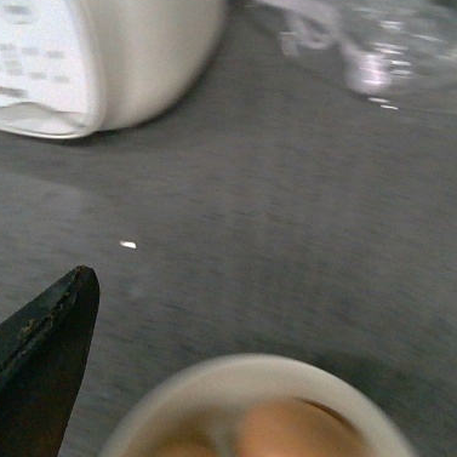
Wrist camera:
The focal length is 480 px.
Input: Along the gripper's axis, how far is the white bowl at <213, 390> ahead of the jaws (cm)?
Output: I'd say 5.3 cm.
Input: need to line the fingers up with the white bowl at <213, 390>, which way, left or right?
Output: Hmm, left.
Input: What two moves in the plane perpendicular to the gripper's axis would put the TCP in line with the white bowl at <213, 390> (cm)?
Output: Move 2.1 cm to the left and 11.1 cm down.
